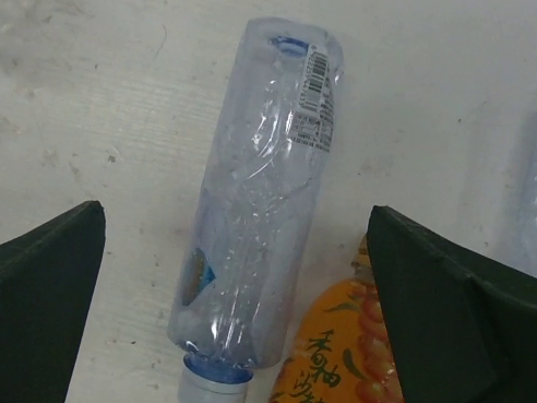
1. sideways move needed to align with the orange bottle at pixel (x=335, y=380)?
0.040 m to the right
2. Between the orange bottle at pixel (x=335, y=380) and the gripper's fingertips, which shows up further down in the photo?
the orange bottle at pixel (x=335, y=380)
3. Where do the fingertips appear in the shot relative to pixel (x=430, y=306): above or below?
above
